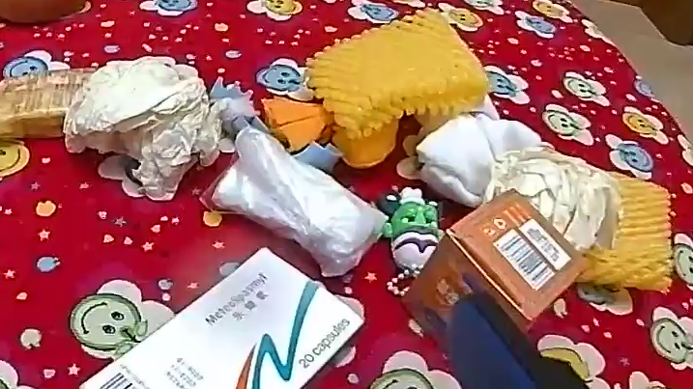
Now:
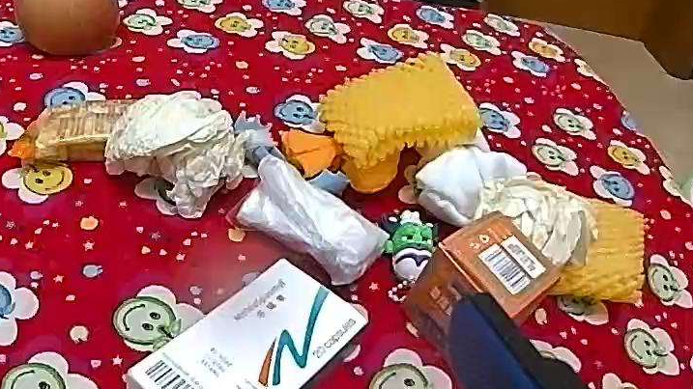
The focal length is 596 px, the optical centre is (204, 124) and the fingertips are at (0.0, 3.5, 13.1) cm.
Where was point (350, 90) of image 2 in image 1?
[341, 52]
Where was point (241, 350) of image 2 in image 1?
[214, 359]
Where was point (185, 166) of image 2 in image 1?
[151, 141]
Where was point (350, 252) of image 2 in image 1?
[343, 239]
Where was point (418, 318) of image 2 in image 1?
[421, 314]
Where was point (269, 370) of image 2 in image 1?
[247, 383]
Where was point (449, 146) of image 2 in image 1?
[455, 113]
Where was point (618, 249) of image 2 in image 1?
[643, 229]
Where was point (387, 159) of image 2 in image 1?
[383, 129]
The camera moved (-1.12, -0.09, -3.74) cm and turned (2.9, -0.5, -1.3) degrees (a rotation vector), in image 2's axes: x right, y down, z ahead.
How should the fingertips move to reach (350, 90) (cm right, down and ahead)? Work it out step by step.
In image 1: (341, 52)
Lens distortion: small
Without the rotation = (341, 52) rotated by (-2.9, 0.5, 1.3) degrees = (347, 85)
Parallax in y = 85 - 90 = -5 px, too small to triangulate
Depth by eye ≈ 33.5 cm
Right of the camera ≈ 8.4 cm
Down from the camera ≈ -2.0 cm
Offset = (right, down, depth) - fingertips = (8.4, -2.0, 33.5) - (0.0, 3.5, 13.1) = (8.4, -5.5, 20.4) cm
Between the fingers? no
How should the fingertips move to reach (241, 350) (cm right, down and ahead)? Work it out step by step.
In image 1: (214, 359)
Lens distortion: small
Without the rotation = (214, 359) rotated by (-2.9, 0.5, 1.3) degrees = (214, 395)
Parallax in y = 395 - 350 = 45 px
Pixels from centre = 395 - 124 = 271 px
Depth = (focal length × move down - pixels from centre × move ahead) / parallax = (596 × (-0.09) - 271 × (-3.74)) / 45 = (-53.64 - (-1013.54)) / 45 = 959.9 / 45 = 21.3 cm
Right of the camera ≈ 1.4 cm
Down from the camera ≈ 8.5 cm
Offset = (right, down, depth) - fingertips = (1.4, 8.5, 21.3) - (0.0, 3.5, 13.1) = (1.4, 5.0, 8.2) cm
Between the fingers? no
